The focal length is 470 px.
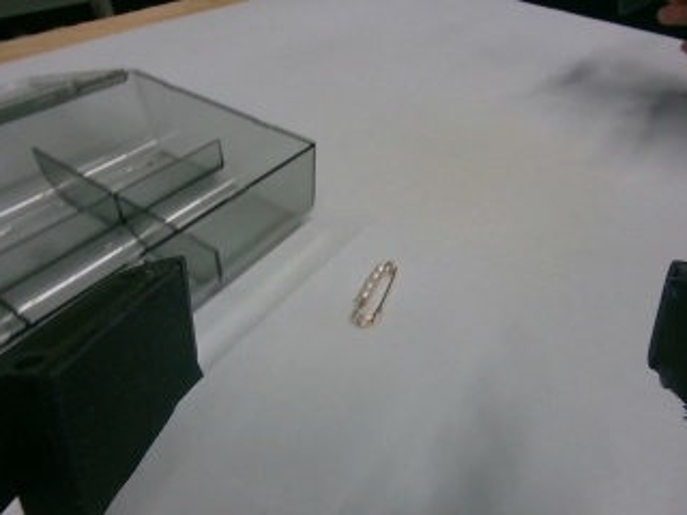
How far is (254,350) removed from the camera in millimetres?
180

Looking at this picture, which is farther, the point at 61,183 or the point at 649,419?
the point at 61,183

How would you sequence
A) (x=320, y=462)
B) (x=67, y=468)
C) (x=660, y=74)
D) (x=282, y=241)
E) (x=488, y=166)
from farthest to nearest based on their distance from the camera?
(x=660, y=74) > (x=488, y=166) > (x=282, y=241) > (x=320, y=462) > (x=67, y=468)

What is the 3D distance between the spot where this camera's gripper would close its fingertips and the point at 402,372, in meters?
0.07

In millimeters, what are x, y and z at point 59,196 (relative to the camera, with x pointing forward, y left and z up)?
(240, 140, 30)

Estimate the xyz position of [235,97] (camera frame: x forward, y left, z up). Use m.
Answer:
(0.331, 0.075, 0.112)

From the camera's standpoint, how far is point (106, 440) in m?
0.07

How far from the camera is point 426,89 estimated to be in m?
0.36

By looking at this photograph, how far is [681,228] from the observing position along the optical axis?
0.814 feet

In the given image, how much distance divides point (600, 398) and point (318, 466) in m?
0.11

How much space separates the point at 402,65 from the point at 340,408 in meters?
0.32

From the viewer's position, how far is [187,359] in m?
0.09

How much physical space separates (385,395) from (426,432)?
19 mm

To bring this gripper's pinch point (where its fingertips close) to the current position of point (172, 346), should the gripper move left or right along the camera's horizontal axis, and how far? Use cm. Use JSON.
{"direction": "left", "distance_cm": 4.7}

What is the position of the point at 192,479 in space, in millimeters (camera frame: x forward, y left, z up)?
(145, 46, -68)

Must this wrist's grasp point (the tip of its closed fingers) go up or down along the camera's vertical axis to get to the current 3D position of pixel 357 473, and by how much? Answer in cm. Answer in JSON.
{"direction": "down", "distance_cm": 6.1}

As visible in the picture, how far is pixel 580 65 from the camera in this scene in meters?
0.42

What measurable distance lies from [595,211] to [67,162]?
0.948ft

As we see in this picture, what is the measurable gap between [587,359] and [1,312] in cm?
23.2

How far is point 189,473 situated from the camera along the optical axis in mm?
146

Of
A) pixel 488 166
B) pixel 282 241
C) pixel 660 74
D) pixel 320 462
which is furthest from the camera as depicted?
pixel 660 74

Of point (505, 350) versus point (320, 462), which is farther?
point (505, 350)

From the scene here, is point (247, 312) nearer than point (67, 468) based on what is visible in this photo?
No

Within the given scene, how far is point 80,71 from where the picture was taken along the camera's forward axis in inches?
13.63

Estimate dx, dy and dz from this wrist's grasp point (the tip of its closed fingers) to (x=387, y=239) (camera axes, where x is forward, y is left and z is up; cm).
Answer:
(11.8, -0.4, 1.7)

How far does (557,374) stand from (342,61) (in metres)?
0.31

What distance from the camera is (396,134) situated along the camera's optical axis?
0.31 m
